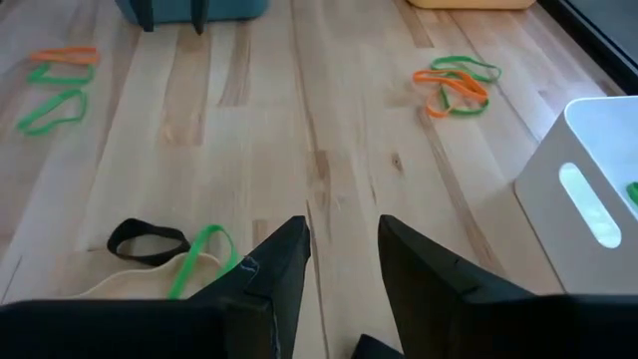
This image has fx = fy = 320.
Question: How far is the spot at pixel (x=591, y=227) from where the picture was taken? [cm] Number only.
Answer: 19.9

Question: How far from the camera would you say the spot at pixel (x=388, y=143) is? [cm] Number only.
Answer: 30.0

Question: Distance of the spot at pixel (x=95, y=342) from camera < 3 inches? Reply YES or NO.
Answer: YES

